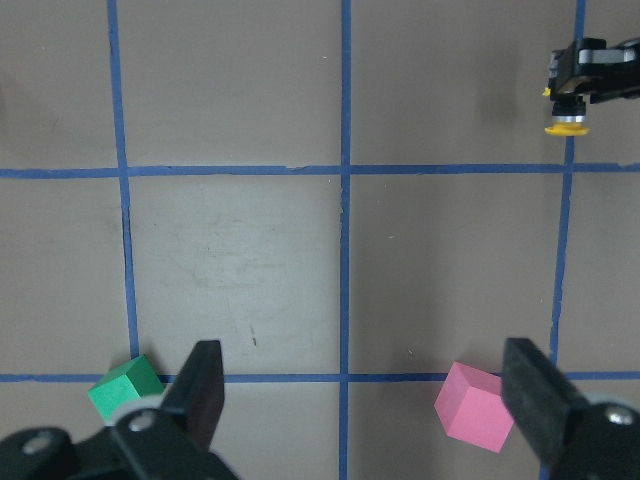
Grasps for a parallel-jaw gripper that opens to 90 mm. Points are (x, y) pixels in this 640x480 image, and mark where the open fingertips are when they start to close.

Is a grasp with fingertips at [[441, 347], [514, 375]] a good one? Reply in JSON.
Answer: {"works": false, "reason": "slips"}

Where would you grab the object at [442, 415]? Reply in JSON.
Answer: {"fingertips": [[437, 429], [505, 383]]}

